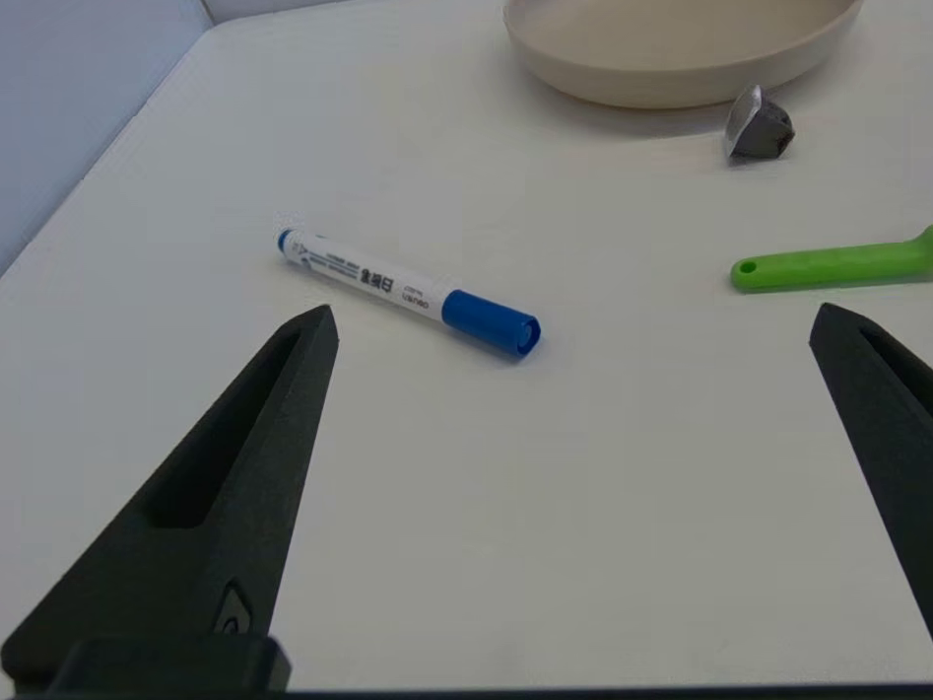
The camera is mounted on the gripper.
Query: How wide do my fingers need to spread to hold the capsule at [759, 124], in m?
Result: 0.035 m.
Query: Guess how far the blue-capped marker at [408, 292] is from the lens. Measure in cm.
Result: 26.8 cm.
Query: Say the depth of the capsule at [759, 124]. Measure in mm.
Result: 298 mm.
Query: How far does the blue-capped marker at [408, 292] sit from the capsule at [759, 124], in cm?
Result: 18.1 cm.
